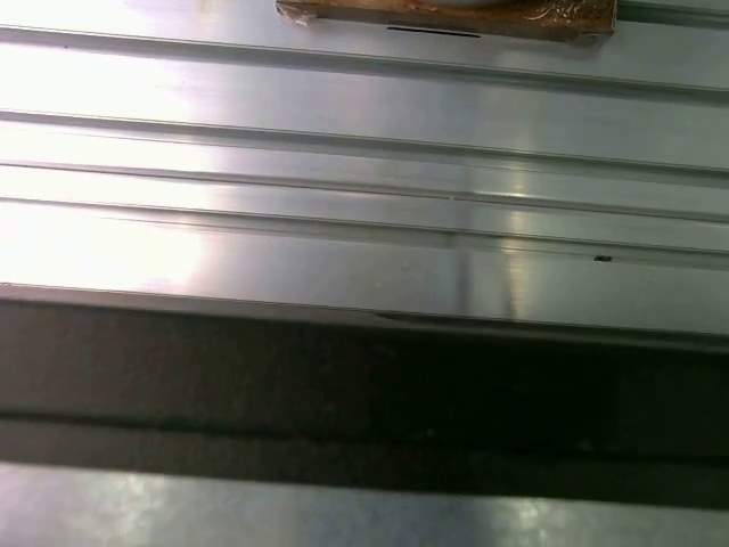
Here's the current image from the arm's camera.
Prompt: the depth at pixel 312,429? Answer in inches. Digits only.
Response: 7.8

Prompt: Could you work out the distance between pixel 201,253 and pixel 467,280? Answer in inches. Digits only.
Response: 5.0

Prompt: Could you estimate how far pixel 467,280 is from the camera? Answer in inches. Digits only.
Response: 8.5

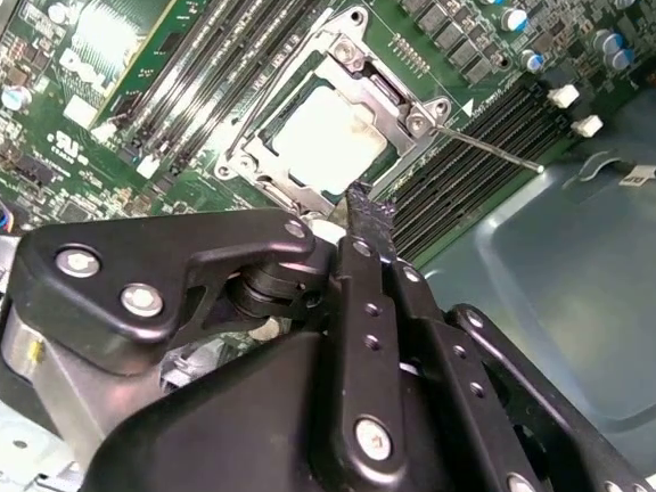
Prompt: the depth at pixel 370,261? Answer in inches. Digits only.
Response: 4.5

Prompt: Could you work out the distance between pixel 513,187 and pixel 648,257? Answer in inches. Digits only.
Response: 3.2

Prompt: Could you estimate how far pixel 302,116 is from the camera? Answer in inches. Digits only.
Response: 8.0

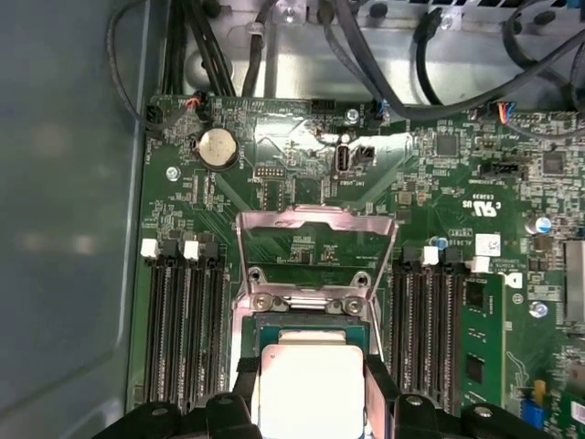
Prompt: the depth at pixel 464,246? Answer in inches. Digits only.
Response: 7.5

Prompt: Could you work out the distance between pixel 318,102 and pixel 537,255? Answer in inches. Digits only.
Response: 5.6

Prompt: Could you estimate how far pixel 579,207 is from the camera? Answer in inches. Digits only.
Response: 7.6

